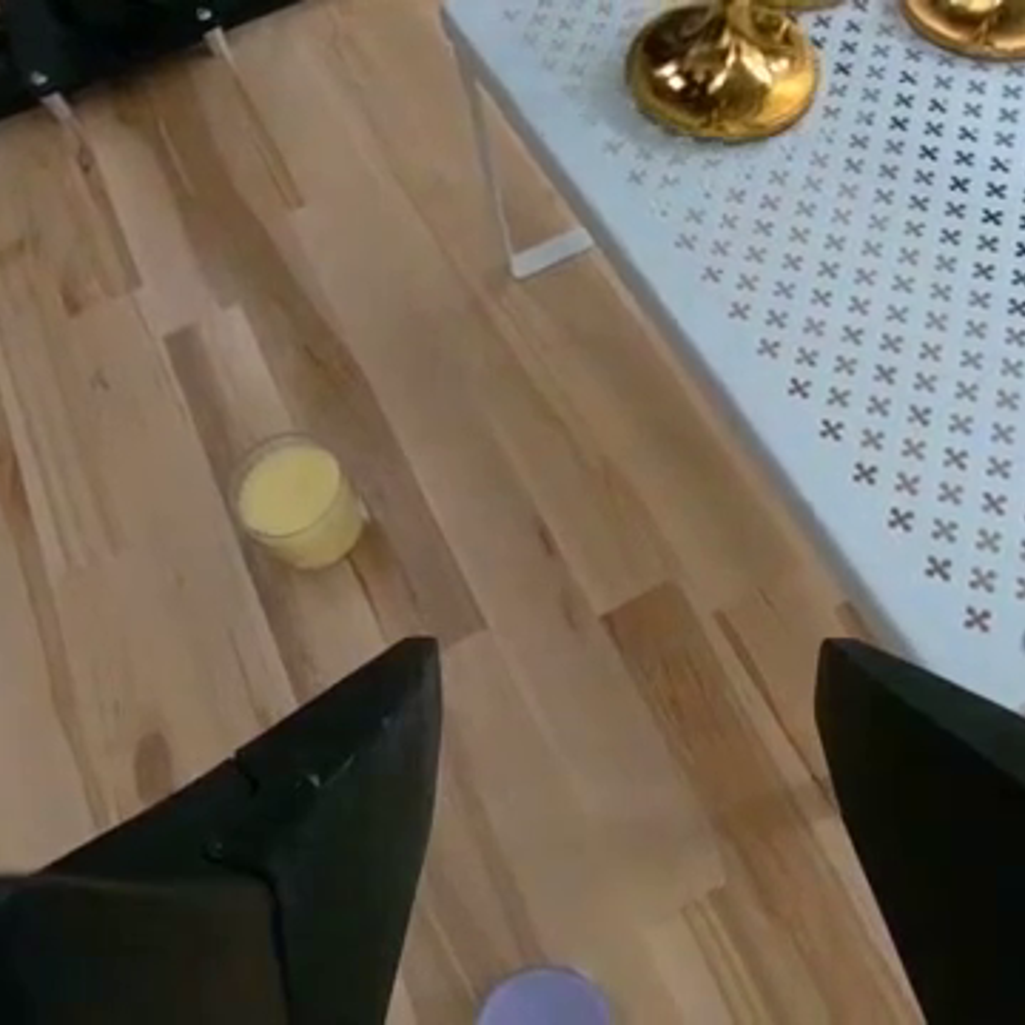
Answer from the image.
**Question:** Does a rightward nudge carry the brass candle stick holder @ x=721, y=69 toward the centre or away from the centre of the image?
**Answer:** Away from the centre.

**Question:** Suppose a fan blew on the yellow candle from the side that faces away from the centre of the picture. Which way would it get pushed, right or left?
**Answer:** Right.

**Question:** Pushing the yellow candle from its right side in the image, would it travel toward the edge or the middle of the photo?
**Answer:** The edge.

